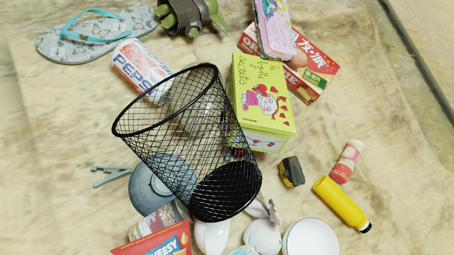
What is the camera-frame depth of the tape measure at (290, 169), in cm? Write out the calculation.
Edge pixels: (286, 157), (296, 186)
Physical size across the view ≈ 6.5 cm
Size in the image = √((296 - 286)² + (186 - 157)²) = 31 px
Focal length ≈ 330 px
Depth = focal length · physical size / size in the image = 330 · 6.5 / 31 = 69.2 cm
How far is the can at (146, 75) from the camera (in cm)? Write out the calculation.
Edge pixels: (115, 47), (167, 97)
Physical size across the view ≈ 14.9 cm
Size in the image = √((167 - 115)² + (97 - 47)²) = 72 px
Depth = focal length · physical size / size in the image = 330 · 14.9 / 72 = 68.3 cm
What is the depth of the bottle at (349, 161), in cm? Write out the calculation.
Edge pixels: (358, 139), (336, 182)
Physical size across the view ≈ 11.1 cm
Size in the image = √((358 - 336)² + (182 - 139)²) = 48 px
Depth = focal length · physical size / size in the image = 330 · 11.1 / 48 = 76.3 cm
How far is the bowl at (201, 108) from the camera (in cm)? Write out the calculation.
Edge pixels: (199, 67), (199, 136)
Physical size across the view ≈ 14.0 cm
Size in the image = 136 - 67 = 69 px
Depth = focal length · physical size / size in the image = 330 · 14.0 / 69 = 67.0 cm
